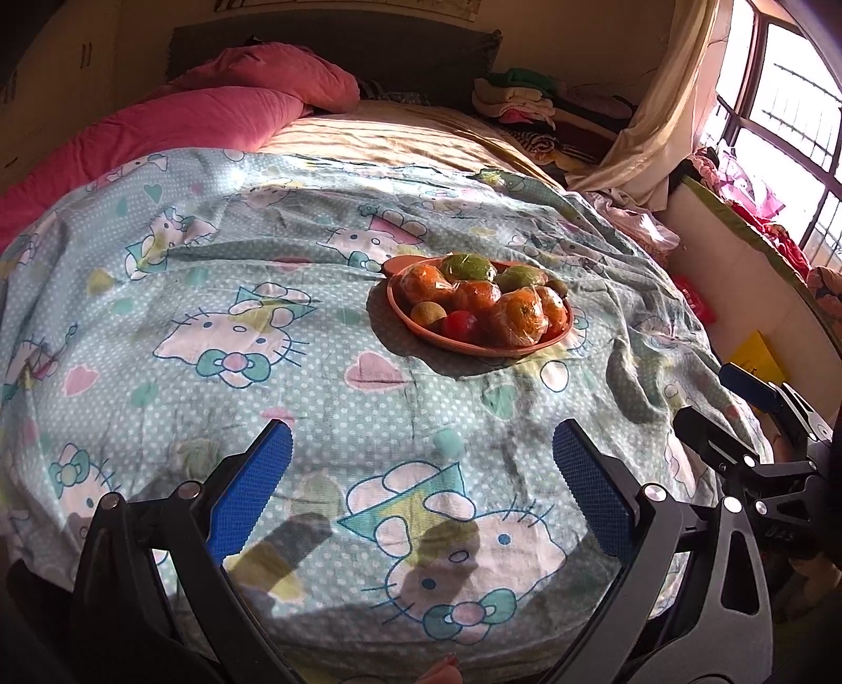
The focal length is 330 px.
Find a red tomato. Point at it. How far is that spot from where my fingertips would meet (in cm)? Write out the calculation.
Where the fingertips would meet: at (419, 421), depth ≈ 13.1 cm
Red tomato: at (460, 326), depth ≈ 21.9 cm
Ahead = object depth − fingertip depth = 21.9 − 13.1 = 8.8 cm
Right of the fingertips ≈ 2.8 cm
Down from the fingertips ≈ -4.2 cm
Distance = √(ahead² + right² + down²) = √(8.8² + 2.8² + (-4.2)²) = 10.1 cm
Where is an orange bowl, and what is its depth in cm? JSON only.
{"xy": [393, 269], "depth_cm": 28.0}
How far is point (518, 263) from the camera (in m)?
0.314
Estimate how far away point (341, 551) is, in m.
0.130
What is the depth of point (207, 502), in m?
0.061
